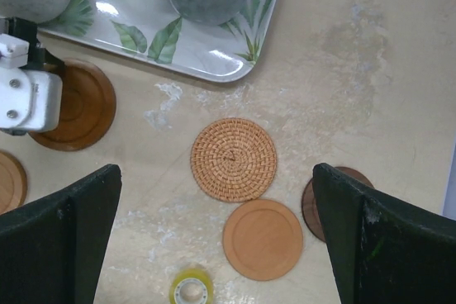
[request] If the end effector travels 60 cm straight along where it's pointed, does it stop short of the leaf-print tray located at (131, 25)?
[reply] no
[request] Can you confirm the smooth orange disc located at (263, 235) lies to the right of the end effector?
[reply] yes
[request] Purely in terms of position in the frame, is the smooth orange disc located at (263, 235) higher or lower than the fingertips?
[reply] lower
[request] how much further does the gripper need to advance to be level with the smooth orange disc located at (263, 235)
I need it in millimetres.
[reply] 59
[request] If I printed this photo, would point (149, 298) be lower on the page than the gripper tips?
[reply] yes
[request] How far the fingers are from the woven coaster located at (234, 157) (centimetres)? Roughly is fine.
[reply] 23
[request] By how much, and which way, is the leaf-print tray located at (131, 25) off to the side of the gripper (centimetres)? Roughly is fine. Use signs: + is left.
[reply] +10
